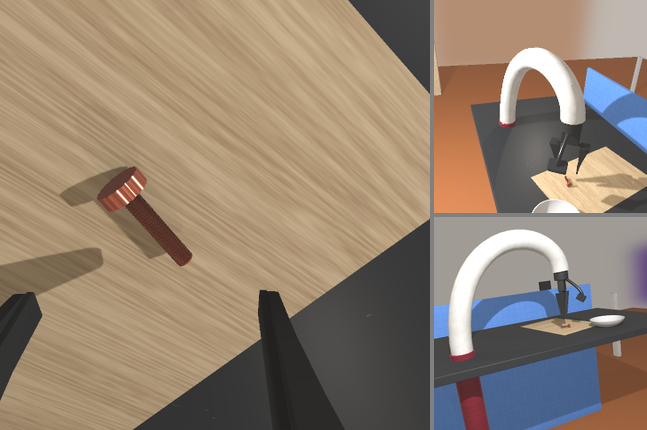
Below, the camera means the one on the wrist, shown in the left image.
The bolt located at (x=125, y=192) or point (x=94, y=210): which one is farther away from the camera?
Point (x=94, y=210).
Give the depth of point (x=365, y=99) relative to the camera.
0.130 m.
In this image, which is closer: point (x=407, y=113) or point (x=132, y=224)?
Point (x=407, y=113).
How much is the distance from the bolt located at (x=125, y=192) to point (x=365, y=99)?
0.092 m.
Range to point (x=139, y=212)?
0.143 m.
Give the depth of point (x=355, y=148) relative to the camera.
0.140 m.
